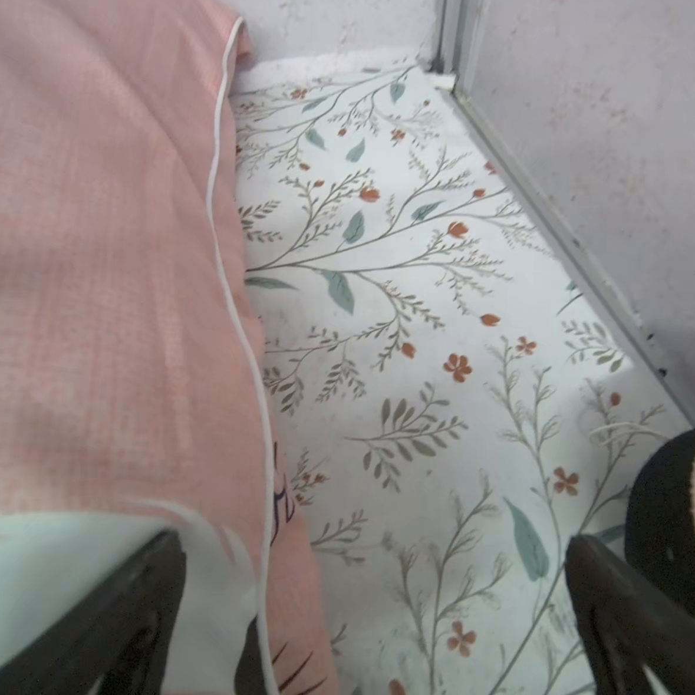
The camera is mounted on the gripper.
1. How far across, left or right, is the pink pillowcase seen at (17, 251) from the jaws (mm)?
left: 97 mm
2. How far do you have to raise or lower the gripper, in its own frame, to point straight at the pink pillowcase seen at (17, 251) (mm)?
up: 59 mm
3. Compute the distance along the gripper's forward axis from the finger tips to the pink pillowcase seen at (17, 251). In mm, please.
41 mm
